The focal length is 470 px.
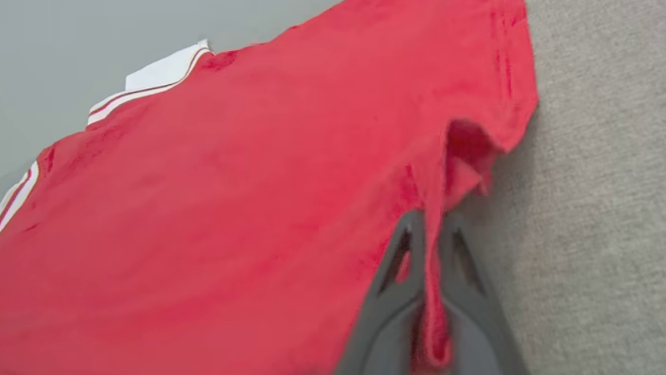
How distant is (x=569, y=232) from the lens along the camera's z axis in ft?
0.455

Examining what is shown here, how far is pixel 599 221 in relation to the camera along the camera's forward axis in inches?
5.33

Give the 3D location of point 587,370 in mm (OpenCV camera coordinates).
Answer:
(68, 50, 114)

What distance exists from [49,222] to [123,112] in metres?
0.132

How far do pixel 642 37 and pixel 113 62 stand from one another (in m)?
0.843

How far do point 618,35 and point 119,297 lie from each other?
0.258 metres

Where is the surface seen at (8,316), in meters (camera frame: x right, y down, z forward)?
(-0.165, 0.067, 0.274)

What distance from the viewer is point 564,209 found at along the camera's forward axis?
5.71 inches

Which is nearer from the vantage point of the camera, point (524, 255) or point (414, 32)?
point (524, 255)

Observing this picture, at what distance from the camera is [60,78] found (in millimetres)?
898

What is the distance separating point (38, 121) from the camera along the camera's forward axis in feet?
3.249

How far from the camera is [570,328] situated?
0.401 feet

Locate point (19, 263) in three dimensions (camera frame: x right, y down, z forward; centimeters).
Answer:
(-18.5, 4.6, 31.8)

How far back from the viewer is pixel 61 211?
0.352 meters

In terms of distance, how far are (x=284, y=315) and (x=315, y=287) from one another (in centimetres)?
1.5

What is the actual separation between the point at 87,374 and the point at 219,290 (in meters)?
0.062

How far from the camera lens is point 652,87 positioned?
15.5cm

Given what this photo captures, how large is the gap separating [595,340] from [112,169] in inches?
13.16

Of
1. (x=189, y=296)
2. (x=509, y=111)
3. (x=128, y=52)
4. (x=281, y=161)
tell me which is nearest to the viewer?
(x=509, y=111)

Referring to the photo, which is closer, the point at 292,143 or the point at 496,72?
the point at 496,72

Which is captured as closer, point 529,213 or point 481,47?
point 529,213

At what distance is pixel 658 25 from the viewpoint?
0.567 ft

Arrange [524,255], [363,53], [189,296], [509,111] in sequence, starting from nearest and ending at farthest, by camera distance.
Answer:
[524,255] → [509,111] → [189,296] → [363,53]
